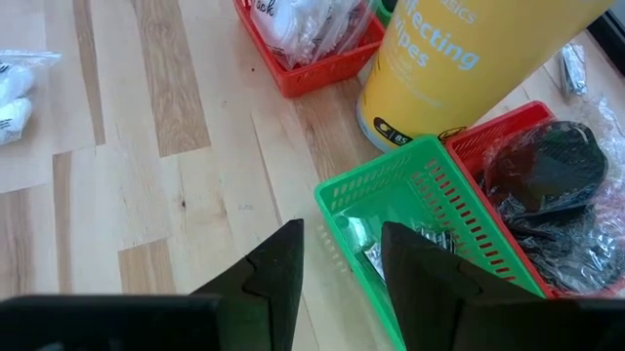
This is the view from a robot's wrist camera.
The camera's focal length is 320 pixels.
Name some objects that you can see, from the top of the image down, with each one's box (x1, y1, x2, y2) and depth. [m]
red plastic basket: [233, 0, 384, 98], 0.288 m
yellow wipes canister: [357, 0, 612, 151], 0.196 m
clear plastic bag: [251, 0, 378, 70], 0.293 m
green plastic basket: [376, 0, 393, 28], 0.308 m
small silver packet: [561, 43, 588, 98], 0.375 m
clear plastic bag: [483, 98, 625, 295], 0.238 m
red plastic basket: [445, 101, 625, 298], 0.282 m
black item in plastic bag: [485, 121, 607, 220], 0.244 m
green plastic basket: [315, 136, 544, 350], 0.294 m
black item in plastic bag: [507, 206, 596, 258], 0.245 m
black item in plastic bag: [517, 228, 625, 294], 0.232 m

